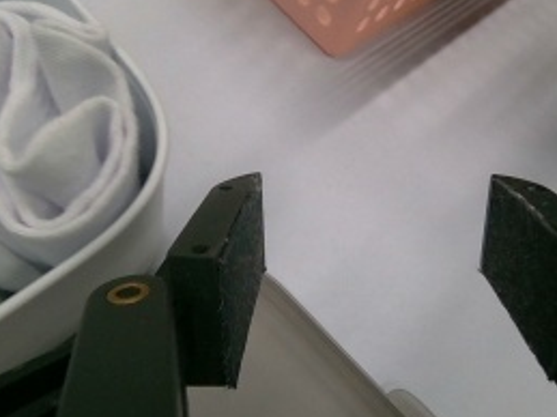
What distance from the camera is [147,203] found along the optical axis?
0.12 metres

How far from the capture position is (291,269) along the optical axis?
19.9 centimetres

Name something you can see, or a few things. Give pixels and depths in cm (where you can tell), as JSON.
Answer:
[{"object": "pale divided tray", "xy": [125, 239]}, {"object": "rolled white sock", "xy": [24, 175], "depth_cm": 10.6}]

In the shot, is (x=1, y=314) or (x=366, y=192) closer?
(x=1, y=314)

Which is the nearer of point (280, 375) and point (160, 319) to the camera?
point (160, 319)

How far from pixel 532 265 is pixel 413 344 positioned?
12.3 centimetres

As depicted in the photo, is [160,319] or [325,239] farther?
[325,239]

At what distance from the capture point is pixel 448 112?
247mm

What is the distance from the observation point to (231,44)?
0.781 ft

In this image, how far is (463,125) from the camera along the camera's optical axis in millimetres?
246

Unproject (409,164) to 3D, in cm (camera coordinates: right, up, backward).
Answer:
(6.6, 2.2, -23.0)

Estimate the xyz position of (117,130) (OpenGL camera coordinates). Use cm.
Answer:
(-3.8, 1.9, -11.5)

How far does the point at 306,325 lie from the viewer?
188 mm

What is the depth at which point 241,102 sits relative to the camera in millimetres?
226

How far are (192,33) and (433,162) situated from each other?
5.41 inches

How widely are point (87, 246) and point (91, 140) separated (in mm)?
24

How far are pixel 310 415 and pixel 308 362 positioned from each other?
0.02m

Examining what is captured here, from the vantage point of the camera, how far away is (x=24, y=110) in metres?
0.11
